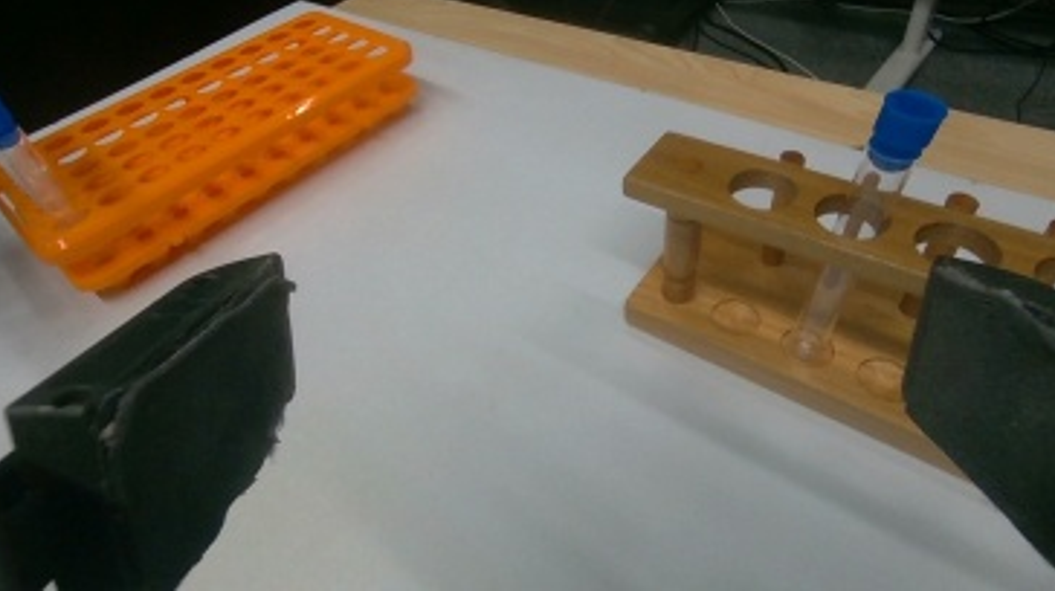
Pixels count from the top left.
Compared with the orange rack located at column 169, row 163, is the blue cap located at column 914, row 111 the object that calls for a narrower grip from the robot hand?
yes
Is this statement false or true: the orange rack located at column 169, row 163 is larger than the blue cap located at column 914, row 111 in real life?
true
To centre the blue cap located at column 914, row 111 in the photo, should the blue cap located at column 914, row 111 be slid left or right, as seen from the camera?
left
